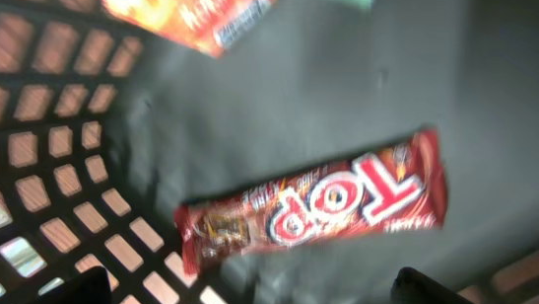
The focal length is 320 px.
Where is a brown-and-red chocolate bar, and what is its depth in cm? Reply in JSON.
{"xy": [375, 193], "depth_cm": 17.6}
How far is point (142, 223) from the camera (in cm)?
23.7
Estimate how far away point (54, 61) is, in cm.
15.9
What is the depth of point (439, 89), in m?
0.163
